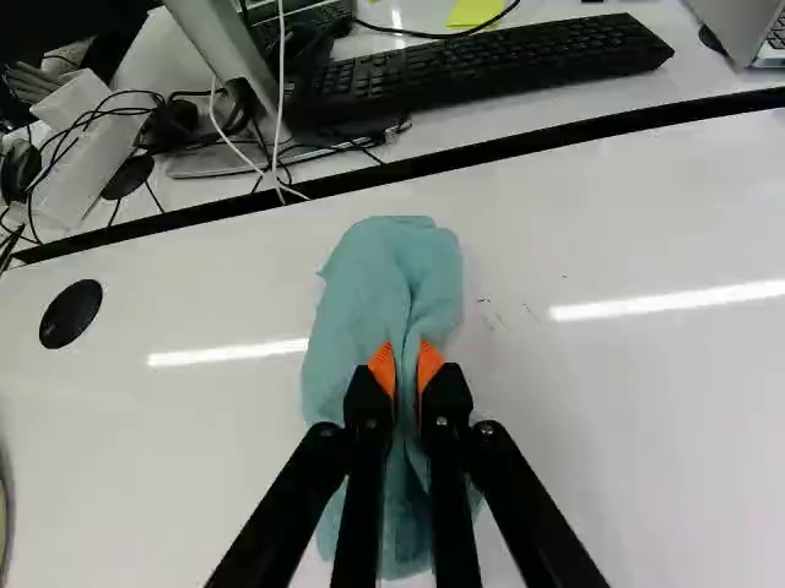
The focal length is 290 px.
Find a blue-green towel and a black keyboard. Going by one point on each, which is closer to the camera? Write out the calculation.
Blue-green towel: at (394, 276), depth ≈ 20.8 cm
Black keyboard: at (478, 66), depth ≈ 33.5 cm
Comparison: 20.8 < 33.5
Answer: blue-green towel
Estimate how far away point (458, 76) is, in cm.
33.3
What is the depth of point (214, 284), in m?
0.316
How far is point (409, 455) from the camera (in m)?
0.151
